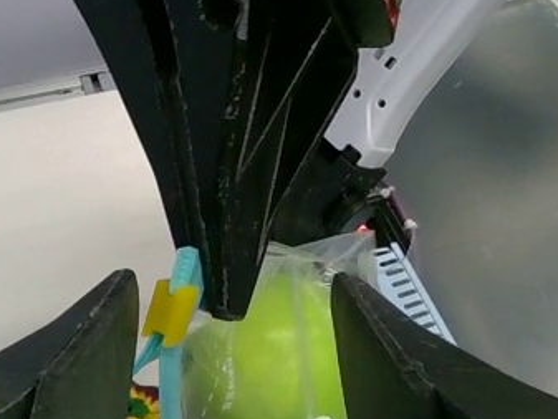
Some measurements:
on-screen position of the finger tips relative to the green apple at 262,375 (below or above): above
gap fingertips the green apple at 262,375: 0.096 m
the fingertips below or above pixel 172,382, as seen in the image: above
